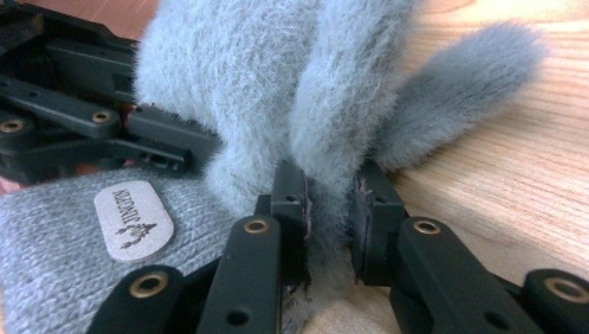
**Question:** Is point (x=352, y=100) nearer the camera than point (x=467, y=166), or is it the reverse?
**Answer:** point (x=352, y=100)

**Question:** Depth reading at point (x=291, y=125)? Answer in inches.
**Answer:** 3.5

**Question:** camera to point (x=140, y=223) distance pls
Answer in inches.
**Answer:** 3.3

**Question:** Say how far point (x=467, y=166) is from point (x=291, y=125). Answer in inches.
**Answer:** 2.5

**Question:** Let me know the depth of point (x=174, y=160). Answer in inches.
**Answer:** 3.7

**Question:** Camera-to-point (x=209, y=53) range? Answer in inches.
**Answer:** 3.5

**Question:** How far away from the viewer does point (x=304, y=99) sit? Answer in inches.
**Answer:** 3.3

